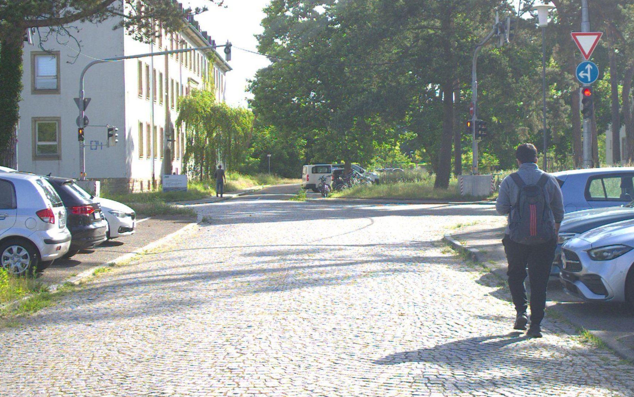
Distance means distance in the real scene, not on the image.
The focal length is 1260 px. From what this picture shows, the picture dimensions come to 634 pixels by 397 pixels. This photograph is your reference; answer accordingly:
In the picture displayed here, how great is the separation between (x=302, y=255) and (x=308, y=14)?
54.5 meters

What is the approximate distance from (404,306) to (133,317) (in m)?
2.95

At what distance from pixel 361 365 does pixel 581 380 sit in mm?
1657

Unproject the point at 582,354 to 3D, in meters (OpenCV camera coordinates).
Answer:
(2.27, 1.33, 10.75)

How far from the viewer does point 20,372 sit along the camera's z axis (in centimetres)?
964

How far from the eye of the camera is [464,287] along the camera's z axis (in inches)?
643

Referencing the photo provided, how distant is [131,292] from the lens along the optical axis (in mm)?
15819

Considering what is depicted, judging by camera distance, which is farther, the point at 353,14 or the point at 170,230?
the point at 353,14

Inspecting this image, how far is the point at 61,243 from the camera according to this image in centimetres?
1777

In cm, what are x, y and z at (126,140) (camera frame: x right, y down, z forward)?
(-871, -264, 5750)

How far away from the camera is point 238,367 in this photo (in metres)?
9.54

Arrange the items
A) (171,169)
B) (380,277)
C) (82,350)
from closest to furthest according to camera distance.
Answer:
(82,350), (380,277), (171,169)

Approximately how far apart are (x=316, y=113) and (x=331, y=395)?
66.3 metres

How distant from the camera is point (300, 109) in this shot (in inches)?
2941

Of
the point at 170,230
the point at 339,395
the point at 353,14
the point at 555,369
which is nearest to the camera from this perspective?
the point at 339,395

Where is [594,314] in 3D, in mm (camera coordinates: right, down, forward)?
(2934, 1222, 13325)

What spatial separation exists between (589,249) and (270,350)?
4.41 m

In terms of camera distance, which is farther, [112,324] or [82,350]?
[112,324]

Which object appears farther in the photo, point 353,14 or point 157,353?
point 353,14

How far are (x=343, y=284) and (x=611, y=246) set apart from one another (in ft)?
14.0

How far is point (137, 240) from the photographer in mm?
26579

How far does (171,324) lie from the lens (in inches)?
483

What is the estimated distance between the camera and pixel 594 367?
10081 millimetres
